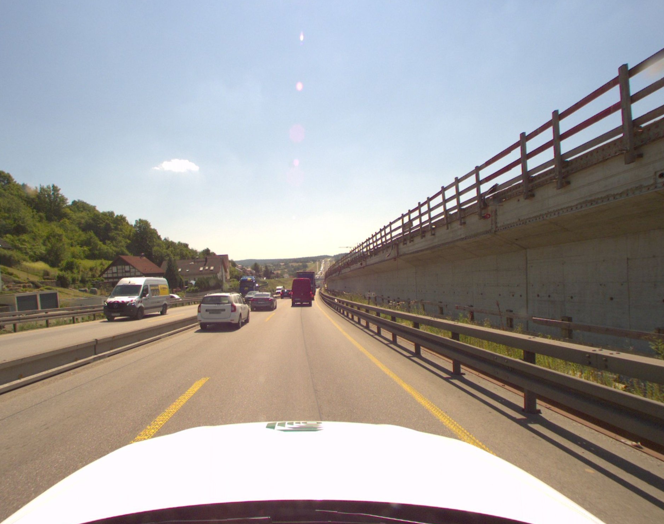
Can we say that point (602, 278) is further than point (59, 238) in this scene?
No

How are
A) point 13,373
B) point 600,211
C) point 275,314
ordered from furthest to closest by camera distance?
point 275,314, point 600,211, point 13,373

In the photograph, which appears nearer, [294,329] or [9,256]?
[294,329]

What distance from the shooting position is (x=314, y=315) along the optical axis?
837 inches

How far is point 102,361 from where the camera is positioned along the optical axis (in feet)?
23.6

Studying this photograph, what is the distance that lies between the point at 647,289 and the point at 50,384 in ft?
38.8

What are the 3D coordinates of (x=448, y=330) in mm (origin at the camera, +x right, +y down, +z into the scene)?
(2107, 1278, 6647)

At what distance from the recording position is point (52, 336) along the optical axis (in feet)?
39.5

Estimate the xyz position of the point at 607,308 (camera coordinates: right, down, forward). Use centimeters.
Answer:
(641, 115, 895)

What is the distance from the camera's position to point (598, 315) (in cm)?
916

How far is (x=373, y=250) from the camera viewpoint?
27.1 metres

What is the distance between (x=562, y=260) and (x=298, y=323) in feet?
33.5

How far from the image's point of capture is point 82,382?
5.27 m

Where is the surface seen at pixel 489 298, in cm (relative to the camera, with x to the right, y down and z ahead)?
(583, 142, 1379)

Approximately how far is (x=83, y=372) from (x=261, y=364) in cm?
357

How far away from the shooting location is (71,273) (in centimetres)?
6333

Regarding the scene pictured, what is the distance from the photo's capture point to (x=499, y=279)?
519 inches

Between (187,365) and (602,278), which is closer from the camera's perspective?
(187,365)

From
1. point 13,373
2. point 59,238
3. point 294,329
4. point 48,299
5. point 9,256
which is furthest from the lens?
point 59,238

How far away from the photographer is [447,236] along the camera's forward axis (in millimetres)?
14816

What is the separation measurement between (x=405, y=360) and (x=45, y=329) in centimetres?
1741

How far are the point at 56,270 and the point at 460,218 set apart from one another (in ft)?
257

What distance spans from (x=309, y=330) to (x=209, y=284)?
65.0 meters
